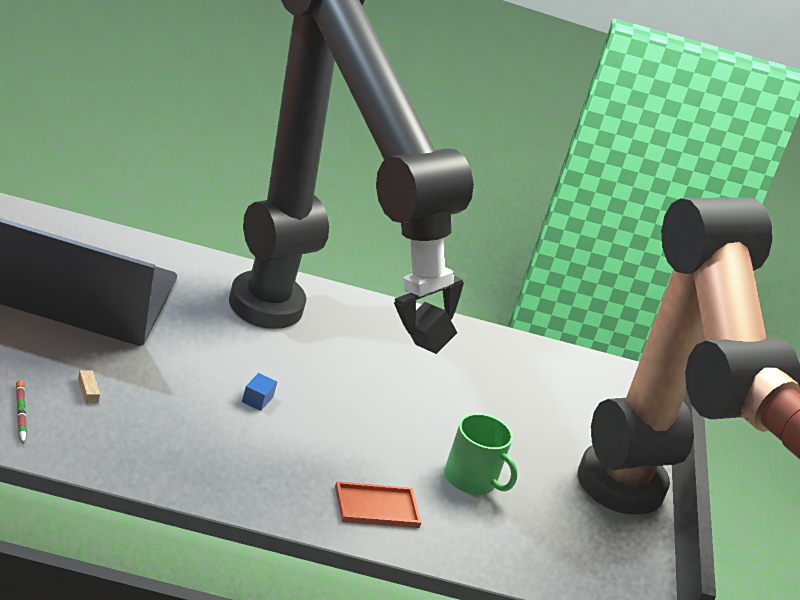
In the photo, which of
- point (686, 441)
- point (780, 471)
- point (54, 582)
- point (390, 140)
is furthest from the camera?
point (780, 471)

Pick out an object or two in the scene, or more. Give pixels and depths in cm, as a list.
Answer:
- cube [432, 328]: 277.0 cm
- mug [480, 455]: 283.6 cm

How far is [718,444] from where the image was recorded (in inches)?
173.63

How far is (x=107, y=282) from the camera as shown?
286.7 centimetres

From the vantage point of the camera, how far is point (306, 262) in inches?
181.41

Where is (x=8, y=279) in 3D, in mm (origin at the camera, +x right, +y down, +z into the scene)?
(-591, -31, 2917)

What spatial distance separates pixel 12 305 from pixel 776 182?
3120 mm

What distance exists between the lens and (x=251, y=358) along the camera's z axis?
9.900ft

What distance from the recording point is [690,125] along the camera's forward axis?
4.03 m

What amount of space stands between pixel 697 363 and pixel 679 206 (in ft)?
0.78

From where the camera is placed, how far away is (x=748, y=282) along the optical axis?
8.748 ft

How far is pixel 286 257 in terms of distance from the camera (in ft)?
10.00

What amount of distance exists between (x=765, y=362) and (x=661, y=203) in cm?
156.8

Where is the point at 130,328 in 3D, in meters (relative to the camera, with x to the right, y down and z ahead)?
(-0.410, 0.043, 2.942)

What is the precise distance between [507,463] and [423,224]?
393mm

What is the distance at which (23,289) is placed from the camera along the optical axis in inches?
115.28

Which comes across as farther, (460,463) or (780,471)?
(780,471)

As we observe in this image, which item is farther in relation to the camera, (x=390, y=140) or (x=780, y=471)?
(x=780, y=471)
